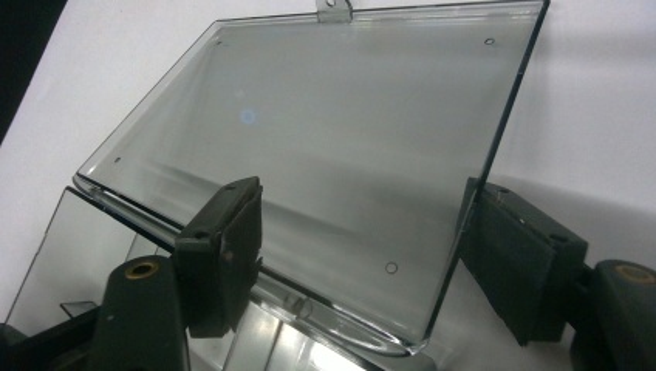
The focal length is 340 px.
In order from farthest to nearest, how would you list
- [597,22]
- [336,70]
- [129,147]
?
[129,147], [336,70], [597,22]

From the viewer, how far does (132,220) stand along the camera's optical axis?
0.128 metres

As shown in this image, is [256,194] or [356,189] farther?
[356,189]

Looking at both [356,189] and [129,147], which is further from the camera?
[129,147]

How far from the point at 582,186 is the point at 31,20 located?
597mm

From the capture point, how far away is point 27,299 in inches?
6.33

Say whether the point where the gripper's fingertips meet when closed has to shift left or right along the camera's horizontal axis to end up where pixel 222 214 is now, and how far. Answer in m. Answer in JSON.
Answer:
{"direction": "left", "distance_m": 0.034}

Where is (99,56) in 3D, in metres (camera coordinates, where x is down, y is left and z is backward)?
(-0.115, 0.203, -0.298)

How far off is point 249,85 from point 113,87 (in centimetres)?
15.4

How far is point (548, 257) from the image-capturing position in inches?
2.39

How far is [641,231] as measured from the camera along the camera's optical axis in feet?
0.299

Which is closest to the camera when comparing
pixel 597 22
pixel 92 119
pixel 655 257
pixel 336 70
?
pixel 655 257

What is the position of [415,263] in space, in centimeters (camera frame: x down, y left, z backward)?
(2.7, -3.1, -11.8)

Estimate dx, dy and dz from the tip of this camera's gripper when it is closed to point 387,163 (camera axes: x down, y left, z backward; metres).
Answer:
(-0.015, -0.015, -0.021)

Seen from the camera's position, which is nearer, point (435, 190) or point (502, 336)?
point (502, 336)

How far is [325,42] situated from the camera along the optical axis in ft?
0.548

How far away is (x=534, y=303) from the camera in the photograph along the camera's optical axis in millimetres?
64

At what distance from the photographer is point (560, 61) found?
113 mm

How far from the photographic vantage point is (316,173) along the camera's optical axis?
0.487 ft

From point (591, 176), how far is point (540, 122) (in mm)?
23

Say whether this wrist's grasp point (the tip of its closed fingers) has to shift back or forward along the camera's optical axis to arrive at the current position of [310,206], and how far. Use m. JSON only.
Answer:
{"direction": "forward", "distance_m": 0.033}

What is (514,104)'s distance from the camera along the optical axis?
0.116 m

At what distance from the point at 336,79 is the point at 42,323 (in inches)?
7.50

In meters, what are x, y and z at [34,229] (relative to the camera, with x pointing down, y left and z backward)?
(0.036, 0.235, -0.268)

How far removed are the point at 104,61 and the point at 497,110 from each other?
0.318m

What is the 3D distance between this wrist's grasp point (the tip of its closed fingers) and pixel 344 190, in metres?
0.027

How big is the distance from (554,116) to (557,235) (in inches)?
2.54
